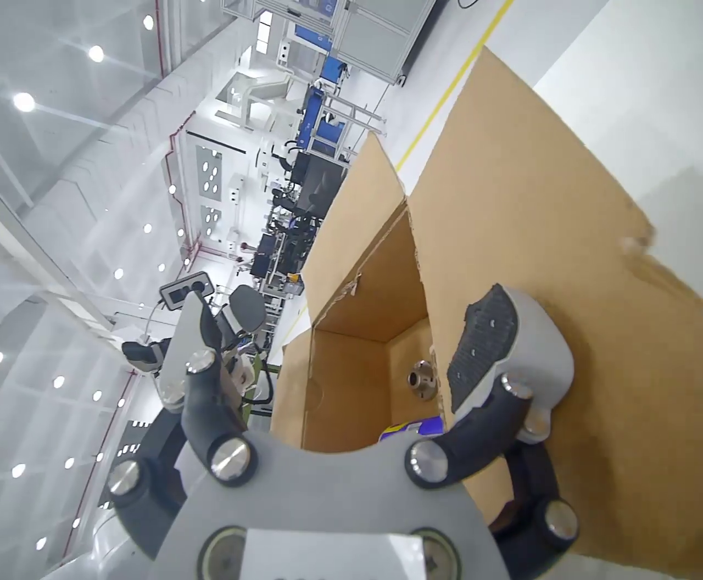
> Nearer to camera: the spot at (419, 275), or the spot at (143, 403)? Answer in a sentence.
Between the spot at (419, 275) and the spot at (143, 403), the one that comes first in depth is the spot at (419, 275).
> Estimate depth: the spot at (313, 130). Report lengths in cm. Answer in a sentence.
The spot at (313, 130) sits 313 centimeters from the camera.
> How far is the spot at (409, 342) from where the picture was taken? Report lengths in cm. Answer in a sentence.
The scene depth at the spot at (409, 342) is 46 centimeters.
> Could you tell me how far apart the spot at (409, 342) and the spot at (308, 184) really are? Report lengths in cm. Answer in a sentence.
In the real scene, the spot at (409, 342) and the spot at (308, 184) are separated by 428 centimeters, point to point.
